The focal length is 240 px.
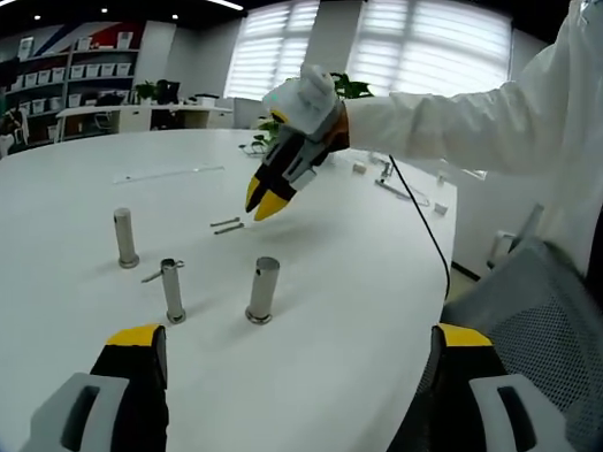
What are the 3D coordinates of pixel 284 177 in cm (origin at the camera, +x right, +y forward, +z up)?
(-2.0, 29.5, 5.9)

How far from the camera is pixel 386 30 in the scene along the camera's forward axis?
6.267 ft

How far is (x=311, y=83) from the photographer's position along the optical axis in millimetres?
217

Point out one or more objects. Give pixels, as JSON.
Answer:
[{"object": "mesh chair", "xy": [533, 288]}]

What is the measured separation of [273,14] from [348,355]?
4.35 m

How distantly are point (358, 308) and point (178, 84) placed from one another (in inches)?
157.25

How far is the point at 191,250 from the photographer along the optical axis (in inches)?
11.09

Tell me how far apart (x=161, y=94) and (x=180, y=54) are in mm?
2271

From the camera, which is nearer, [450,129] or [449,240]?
[450,129]

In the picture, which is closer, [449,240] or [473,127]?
[473,127]

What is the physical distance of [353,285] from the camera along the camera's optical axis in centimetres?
30.1

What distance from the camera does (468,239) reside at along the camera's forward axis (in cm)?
194.4

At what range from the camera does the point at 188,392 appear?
0.13 m

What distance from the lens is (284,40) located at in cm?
276.0

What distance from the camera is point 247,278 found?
267mm

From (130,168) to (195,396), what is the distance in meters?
0.54

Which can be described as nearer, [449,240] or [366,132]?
[366,132]

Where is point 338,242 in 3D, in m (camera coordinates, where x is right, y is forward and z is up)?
(0.061, 0.395, -0.026)
